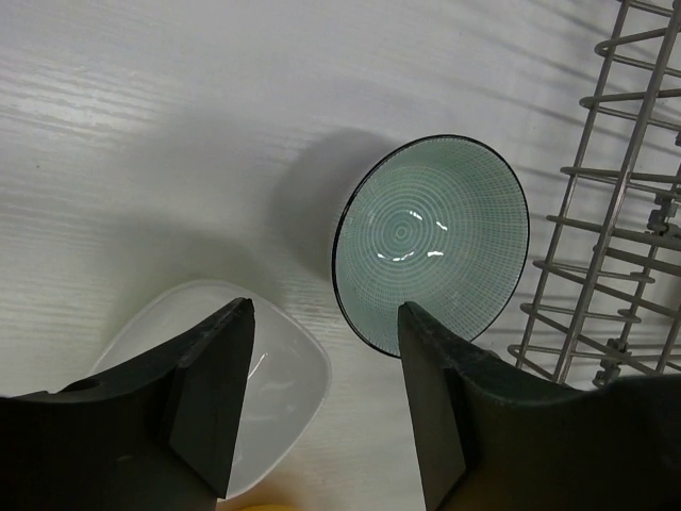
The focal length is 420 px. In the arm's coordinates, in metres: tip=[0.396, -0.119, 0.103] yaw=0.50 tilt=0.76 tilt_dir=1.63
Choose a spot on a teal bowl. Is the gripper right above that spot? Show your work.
Teal bowl: at (433, 228)
Where the gripper would land: (272, 258)
Error right in the picture: about 0.090 m
Error up in the picture: about 0.014 m
Picture right, in the arm's axes = (cos(yaw), sin(yaw)) = (cos(0.50), sin(0.50)) = (0.878, 0.479)
Picture up, in the arm's axes = (-sin(yaw), cos(yaw)) = (-0.479, 0.878)
Move = error right * picture right + error up * picture up = 0.090 * (0.878, 0.479) + 0.014 * (-0.479, 0.878) = (0.072, 0.055) m
Target = tip + move = (0.396, -0.119) + (0.072, 0.055) = (0.468, -0.064) m
Distance to move = sqrt(0.072^2 + 0.055^2) = 0.091 m
Lined up (within 0.02 m)? 0.091 >= 0.02, so no
